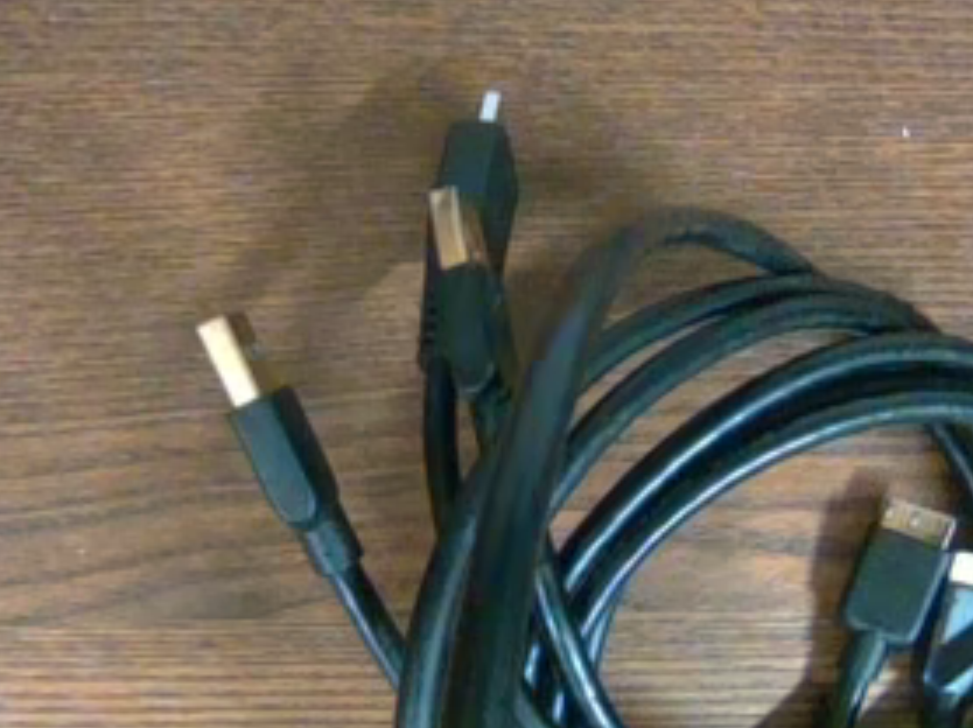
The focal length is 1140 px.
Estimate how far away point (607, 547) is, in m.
0.20
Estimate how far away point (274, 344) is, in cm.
20.8
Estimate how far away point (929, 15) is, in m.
0.22
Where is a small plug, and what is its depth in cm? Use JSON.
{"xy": [271, 421], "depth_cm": 18.5}
